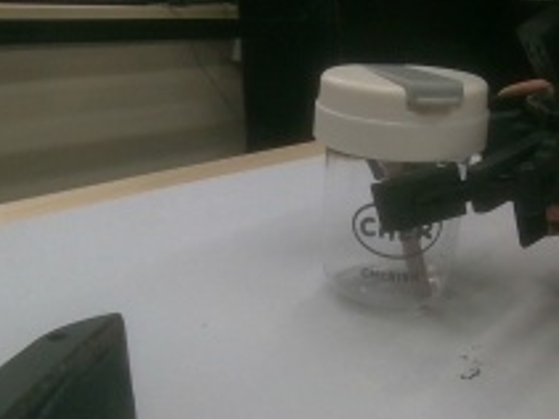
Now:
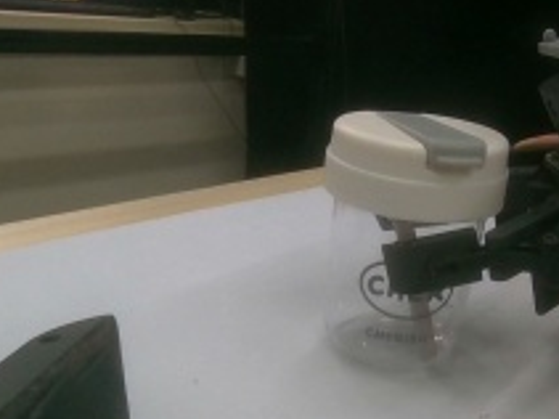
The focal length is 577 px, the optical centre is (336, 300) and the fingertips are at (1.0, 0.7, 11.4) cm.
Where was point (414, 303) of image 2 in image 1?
[405, 242]
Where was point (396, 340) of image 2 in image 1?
[389, 279]
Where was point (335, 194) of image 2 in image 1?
[326, 141]
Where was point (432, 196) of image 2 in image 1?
[415, 136]
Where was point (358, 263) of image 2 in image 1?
[351, 208]
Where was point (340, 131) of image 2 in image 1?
[327, 82]
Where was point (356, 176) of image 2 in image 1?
[343, 122]
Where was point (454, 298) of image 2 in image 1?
[443, 235]
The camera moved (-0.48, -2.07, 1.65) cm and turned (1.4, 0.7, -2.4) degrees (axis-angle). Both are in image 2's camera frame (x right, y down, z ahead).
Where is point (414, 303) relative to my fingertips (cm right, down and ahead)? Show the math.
In image 1: (405, 242)
Lens distortion: small
With the camera's turn undone = (405, 242) rotated by (-1.4, -0.7, 2.4) degrees = (400, 259)
Disparity in y = 259 - 303 = -44 px
Pixels from centre = 259 - 300 = -41 px
Depth = (focal length * move down - pixels from centre * move ahead) / disparity = (577 * (-2.07) - (-41) * 1.65) / (-44) = (-1194.39 - (-67.65)) / (-44) = -1126.74 / (-44) = 25.6 cm
Right of the camera = (x - centre x) * depth / focal length = (414 - 336) * 25.6 / 577 = 3.5 cm
Down from the camera = (y - centre y) * depth / focal length = (303 - 300) * 25.6 / 577 = 0.1 cm
Offset = (right, down, depth) - fingertips = (3.5, 0.1, 25.6) - (1.0, 0.7, 11.4) = (2.5, -0.6, 14.2) cm
Between the fingers? no
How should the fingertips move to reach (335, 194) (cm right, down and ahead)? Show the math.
In image 1: (326, 141)
Lens distortion: small
With the camera's turn undone = (326, 141) rotated by (-1.4, -0.7, 2.4) degrees = (325, 156)
Disparity in y = 156 - 194 = -38 px
Pixels from centre = 156 - 300 = -144 px
Depth = (focal length * move down - pixels from centre * move ahead) / disparity = (577 * (-2.07) - (-144) * 1.65) / (-38) = (-1194.39 - (-237.6)) / (-38) = -956.79 / (-38) = 25.2 cm
Right of the camera = (x - centre x) * depth / focal length = (335 - 336) * 25.2 / 577 = 0.0 cm
Down from the camera = (y - centre y) * depth / focal length = (194 - 300) * 25.2 / 577 = -4.6 cm
Offset = (right, down, depth) - fingertips = (0.0, -4.6, 25.2) - (1.0, 0.7, 11.4) = (-1.0, -5.3, 13.8) cm
Between the fingers? no
